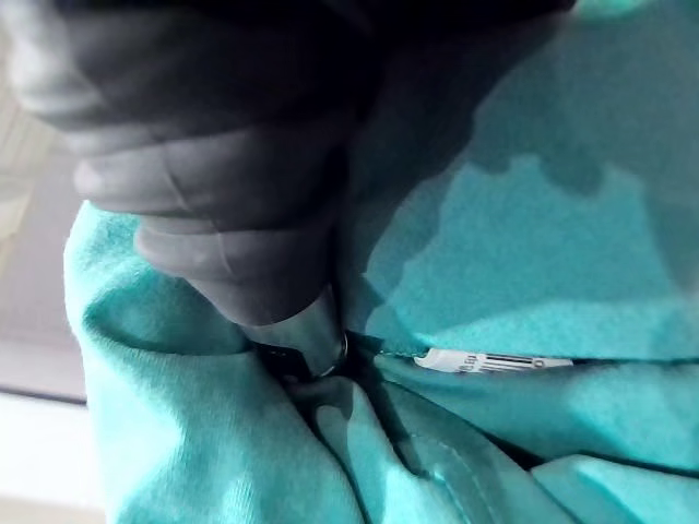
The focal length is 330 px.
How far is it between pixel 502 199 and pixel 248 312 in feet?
0.208

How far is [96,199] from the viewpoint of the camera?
6.1cm

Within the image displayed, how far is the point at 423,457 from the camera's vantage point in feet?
0.255

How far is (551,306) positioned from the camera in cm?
7.8

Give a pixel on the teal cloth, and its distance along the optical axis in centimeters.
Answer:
[513, 272], 7.8 centimeters

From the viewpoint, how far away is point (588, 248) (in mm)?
74

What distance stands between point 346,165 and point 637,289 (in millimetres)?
70

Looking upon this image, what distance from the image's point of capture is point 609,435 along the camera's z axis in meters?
0.077

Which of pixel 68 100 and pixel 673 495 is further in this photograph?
pixel 673 495

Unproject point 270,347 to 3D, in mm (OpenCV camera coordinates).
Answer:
(-18, 19, 85)

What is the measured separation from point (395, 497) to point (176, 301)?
6.7 cm

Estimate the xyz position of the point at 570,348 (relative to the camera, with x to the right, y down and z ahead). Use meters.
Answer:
(0.055, 0.018, 0.079)

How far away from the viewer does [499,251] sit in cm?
7.8

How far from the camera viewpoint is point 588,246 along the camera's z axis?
74mm

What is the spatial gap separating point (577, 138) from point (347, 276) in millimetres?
58

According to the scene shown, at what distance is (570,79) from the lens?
6.6 cm
